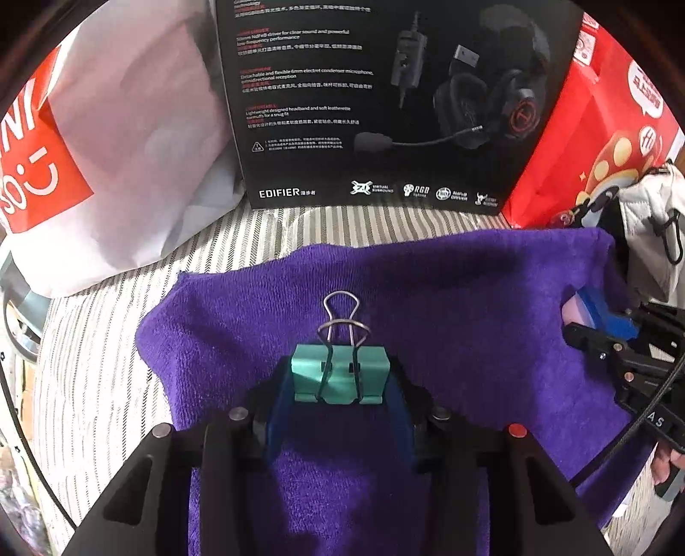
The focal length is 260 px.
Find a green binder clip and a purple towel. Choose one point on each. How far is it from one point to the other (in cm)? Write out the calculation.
Green binder clip: pixel (338, 375), depth: about 10.5 cm
Purple towel: pixel (467, 309), depth: about 14.2 cm
Difference across the image: about 8.0 cm
Depth difference = 14.2 - 10.5 = 3.7 cm
Straight-line distance = sqrt(difference across the image^2 + depth difference^2) = sqrt(8.0^2 + 3.7^2) = 8.8 cm
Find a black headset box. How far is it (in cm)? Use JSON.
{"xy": [412, 103], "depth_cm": 11.4}
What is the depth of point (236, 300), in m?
0.112
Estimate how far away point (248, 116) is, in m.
0.116
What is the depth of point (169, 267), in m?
0.158
